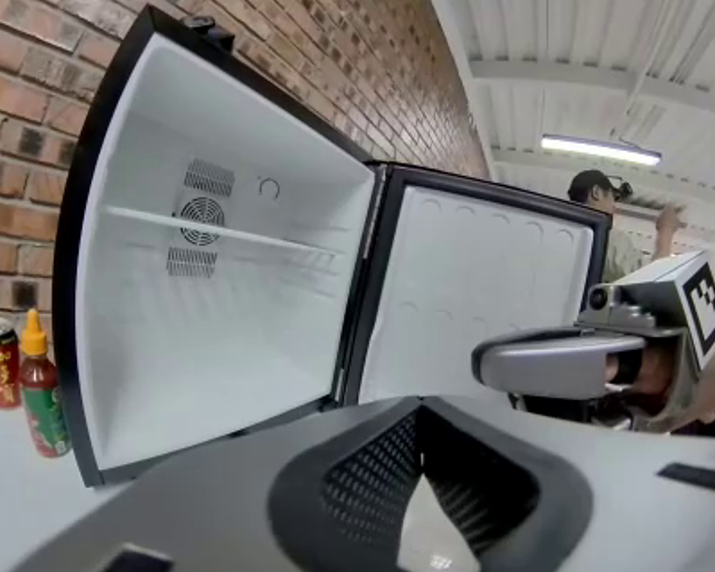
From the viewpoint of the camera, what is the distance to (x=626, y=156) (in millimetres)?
1437

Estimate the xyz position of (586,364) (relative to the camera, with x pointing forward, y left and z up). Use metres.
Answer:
(0.114, -0.124, -0.047)

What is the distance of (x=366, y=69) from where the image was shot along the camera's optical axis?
79.3cm

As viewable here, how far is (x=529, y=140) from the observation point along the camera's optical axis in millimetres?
2350

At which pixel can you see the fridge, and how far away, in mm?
(233, 294), 526 mm

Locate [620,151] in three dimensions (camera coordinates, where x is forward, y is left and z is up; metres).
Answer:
(1.423, -2.167, 1.118)

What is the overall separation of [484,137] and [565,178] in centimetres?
139.8

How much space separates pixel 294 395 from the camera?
18.00 inches

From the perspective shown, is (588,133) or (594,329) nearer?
(594,329)

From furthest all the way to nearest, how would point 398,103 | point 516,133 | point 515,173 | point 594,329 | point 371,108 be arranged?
point 515,173
point 516,133
point 398,103
point 371,108
point 594,329

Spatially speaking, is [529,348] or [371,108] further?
[371,108]

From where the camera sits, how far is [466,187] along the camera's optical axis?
40.1cm

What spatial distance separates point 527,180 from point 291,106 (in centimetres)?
384.8

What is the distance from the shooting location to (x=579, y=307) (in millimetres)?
343

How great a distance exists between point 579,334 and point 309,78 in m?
0.853

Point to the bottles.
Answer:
(40, 388)

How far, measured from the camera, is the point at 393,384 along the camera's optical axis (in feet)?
1.472

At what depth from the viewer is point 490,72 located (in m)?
1.537

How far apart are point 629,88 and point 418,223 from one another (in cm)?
223.4
